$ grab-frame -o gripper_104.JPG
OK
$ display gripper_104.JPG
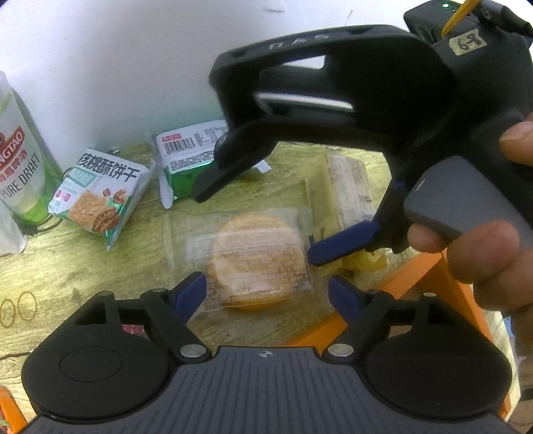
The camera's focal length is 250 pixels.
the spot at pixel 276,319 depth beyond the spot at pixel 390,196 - 58 millimeters
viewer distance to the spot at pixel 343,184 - 205 millimeters
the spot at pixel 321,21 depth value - 197 millimeters
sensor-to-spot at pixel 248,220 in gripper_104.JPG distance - 181 millimeters
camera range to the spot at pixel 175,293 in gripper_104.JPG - 104 millimeters
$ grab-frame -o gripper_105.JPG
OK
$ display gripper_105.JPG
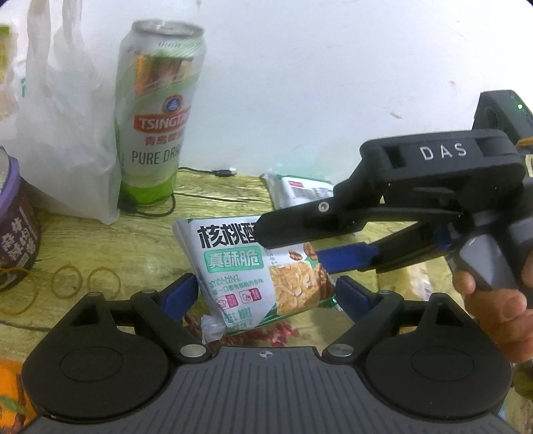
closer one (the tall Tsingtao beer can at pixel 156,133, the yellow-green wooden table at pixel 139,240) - The tall Tsingtao beer can
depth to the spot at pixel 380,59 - 211 millimeters
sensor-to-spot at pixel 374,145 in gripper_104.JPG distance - 89 millimeters
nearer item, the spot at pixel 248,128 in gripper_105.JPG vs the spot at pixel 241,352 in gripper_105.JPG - The spot at pixel 241,352 in gripper_105.JPG
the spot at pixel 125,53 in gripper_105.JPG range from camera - 117 millimeters
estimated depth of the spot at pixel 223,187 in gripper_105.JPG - 285 millimeters
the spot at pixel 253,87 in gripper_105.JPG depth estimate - 217 millimeters
